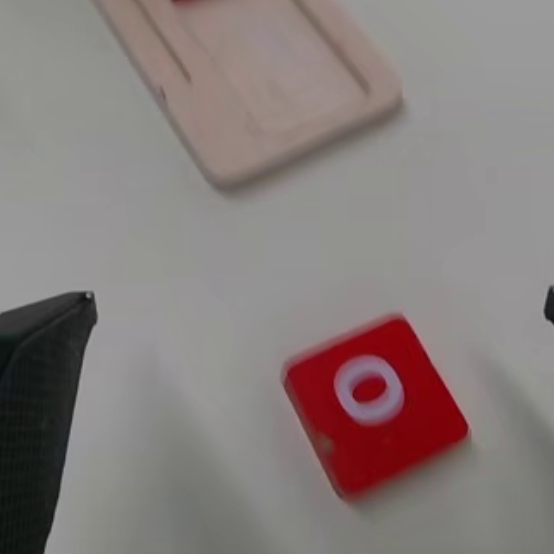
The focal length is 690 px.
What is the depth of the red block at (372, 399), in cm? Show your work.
True span: about 3.2 cm
Edge pixels: (341, 337), (407, 469)
Apparent span = sqrt((407 - 341)^2 + (469 - 337)^2) = 148 px
Distance from the camera = focal length * true span / apparent span = 690 * 3.2 / 148 = 14.9 cm
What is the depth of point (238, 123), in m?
0.19
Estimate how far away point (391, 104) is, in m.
0.20
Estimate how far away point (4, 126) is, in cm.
18.6
